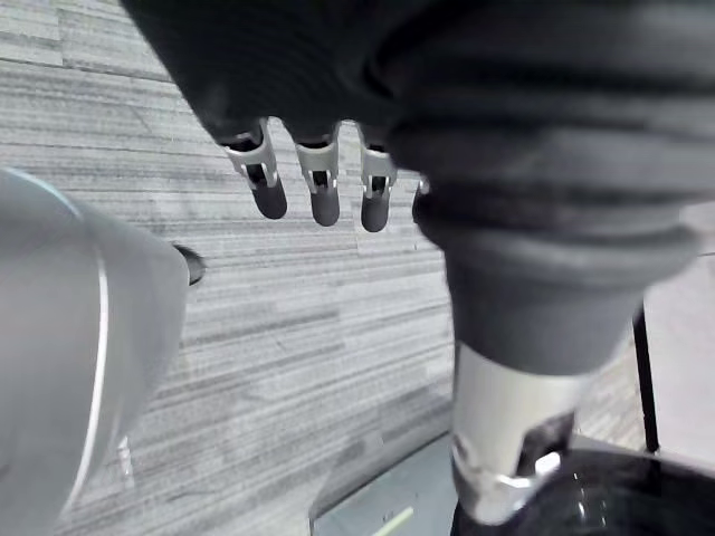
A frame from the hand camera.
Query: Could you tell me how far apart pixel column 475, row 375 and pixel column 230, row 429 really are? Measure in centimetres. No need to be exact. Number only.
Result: 61
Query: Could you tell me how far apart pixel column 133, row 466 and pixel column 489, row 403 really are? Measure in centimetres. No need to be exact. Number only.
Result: 61
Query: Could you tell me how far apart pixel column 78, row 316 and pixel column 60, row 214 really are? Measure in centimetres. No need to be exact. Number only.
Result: 5
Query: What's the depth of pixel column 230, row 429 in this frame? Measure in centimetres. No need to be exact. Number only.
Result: 58
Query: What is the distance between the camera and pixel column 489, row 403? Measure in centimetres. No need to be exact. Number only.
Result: 7
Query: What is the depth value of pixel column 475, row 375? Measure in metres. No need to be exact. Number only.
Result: 0.07
